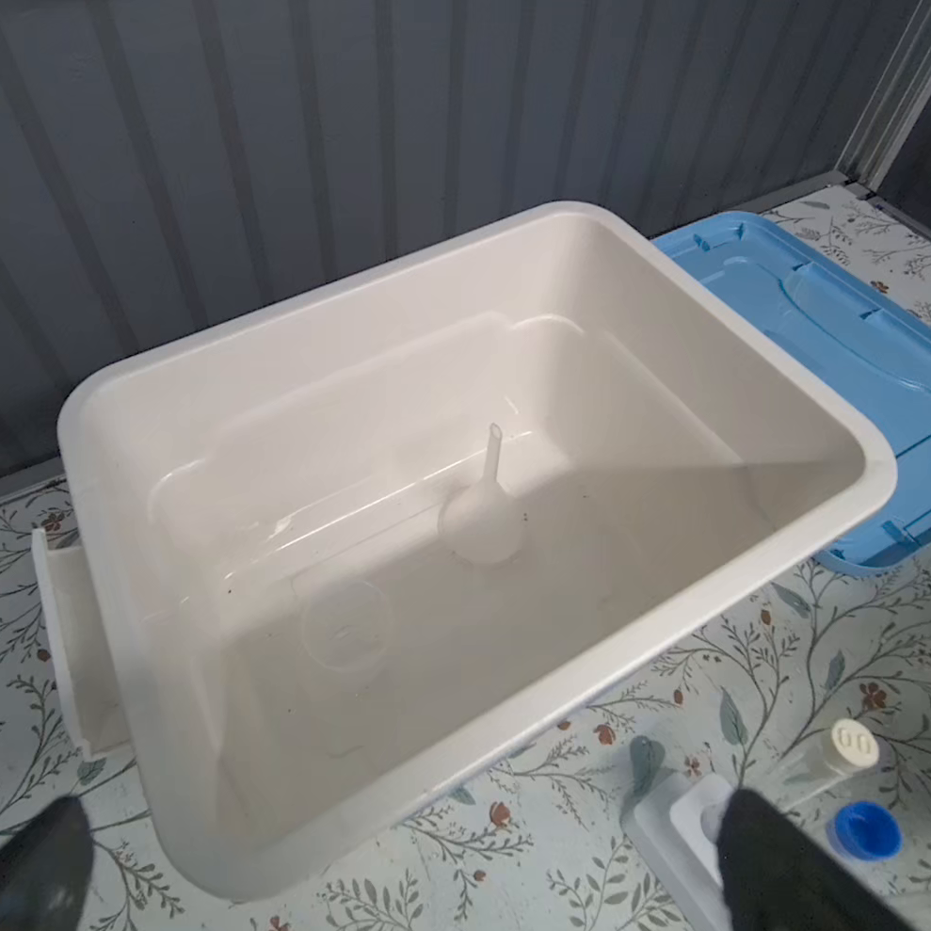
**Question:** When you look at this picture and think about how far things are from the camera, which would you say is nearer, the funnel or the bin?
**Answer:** the bin

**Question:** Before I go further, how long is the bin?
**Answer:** 345 mm

